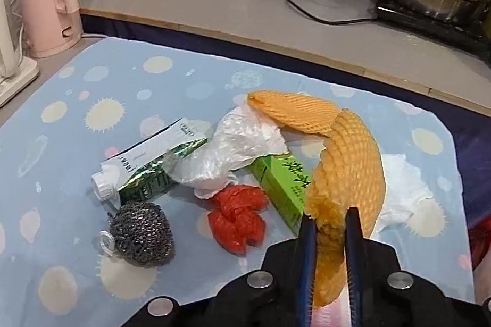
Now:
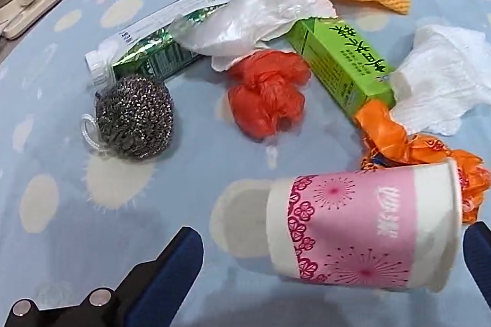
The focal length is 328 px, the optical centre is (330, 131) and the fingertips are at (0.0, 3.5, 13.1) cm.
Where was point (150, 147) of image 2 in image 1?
[156, 258]
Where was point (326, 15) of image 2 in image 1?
[279, 151]
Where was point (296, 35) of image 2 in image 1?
[256, 166]
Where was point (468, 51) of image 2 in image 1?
[389, 176]
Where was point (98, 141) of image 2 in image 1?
[112, 249]
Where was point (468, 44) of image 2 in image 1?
[390, 169]
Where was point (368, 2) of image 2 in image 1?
[312, 134]
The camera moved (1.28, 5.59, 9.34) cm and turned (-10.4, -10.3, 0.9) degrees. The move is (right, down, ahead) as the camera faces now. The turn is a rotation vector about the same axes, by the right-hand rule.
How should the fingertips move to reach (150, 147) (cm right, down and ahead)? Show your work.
Same point in image 1: (156, 258)
Lens distortion: too large to triangulate
Estimated depth ≈ 19.2 cm
Right of the camera ≈ -11.8 cm
Down from the camera ≈ 1.0 cm
Offset = (right, down, depth) − fingertips = (-11.8, 1.0, 19.2) − (0.0, 3.5, 13.1) = (-11.8, -2.5, 6.1) cm
Between the fingers? no
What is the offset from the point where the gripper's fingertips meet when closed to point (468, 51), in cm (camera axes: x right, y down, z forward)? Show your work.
Same point in image 1: (389, 176)
Lens distortion: too large to triangulate
Estimated depth ≈ 27.8 cm
Right of the camera ≈ 12.8 cm
Down from the camera ≈ -7.4 cm
Offset = (right, down, depth) − fingertips = (12.8, -7.4, 27.8) − (0.0, 3.5, 13.1) = (12.8, -10.9, 14.7) cm
Between the fingers? no
